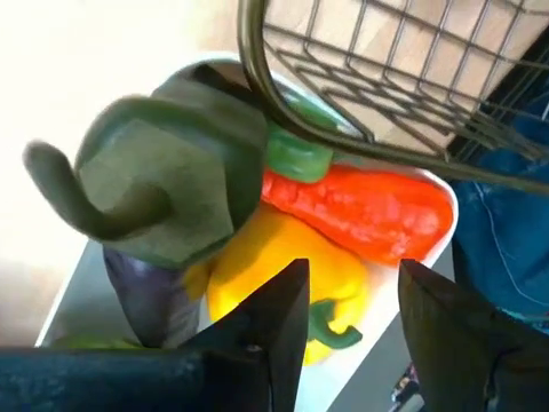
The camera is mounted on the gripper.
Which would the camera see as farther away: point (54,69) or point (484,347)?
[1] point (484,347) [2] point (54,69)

2

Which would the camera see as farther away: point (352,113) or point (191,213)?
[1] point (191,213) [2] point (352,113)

2

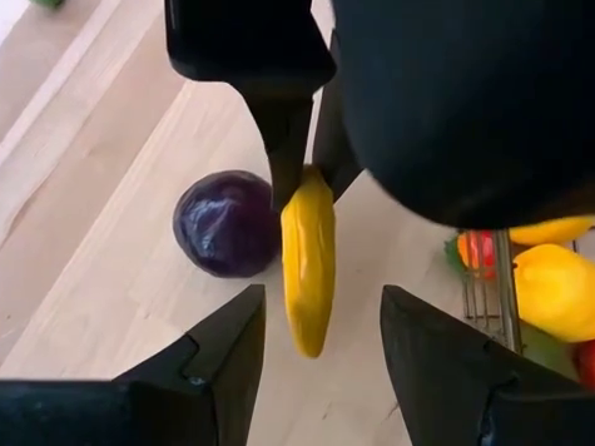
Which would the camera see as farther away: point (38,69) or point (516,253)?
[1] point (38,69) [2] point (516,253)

1

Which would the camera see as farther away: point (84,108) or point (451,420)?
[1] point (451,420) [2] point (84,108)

2

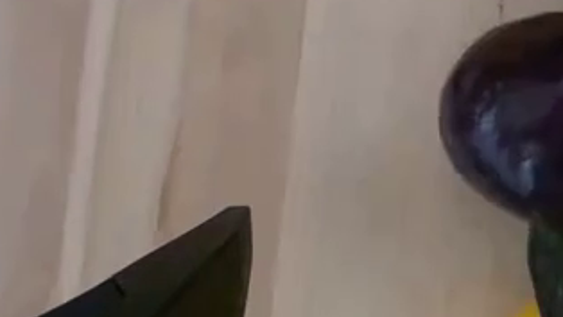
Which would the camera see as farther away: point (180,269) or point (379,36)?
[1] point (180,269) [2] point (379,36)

2

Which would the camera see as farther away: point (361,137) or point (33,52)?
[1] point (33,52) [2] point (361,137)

1

